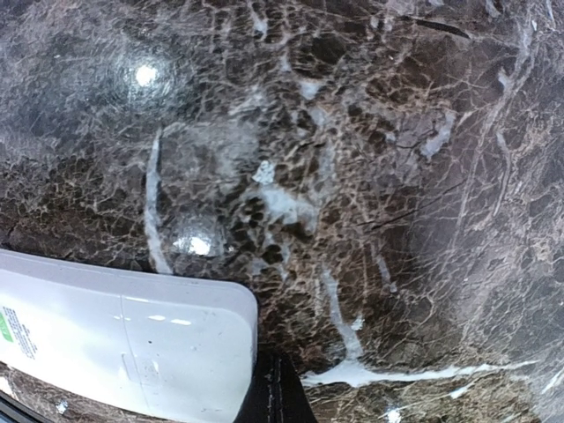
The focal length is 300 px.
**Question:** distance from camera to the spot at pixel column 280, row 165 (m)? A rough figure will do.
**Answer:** 0.08

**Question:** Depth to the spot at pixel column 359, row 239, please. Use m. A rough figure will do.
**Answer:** 0.08

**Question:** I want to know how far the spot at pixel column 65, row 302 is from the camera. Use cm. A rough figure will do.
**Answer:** 7

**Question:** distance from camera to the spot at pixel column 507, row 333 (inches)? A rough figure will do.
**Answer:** 4

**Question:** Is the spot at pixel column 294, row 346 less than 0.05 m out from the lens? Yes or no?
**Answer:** no

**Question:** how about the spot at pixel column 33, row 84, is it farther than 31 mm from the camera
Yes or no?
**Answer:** yes

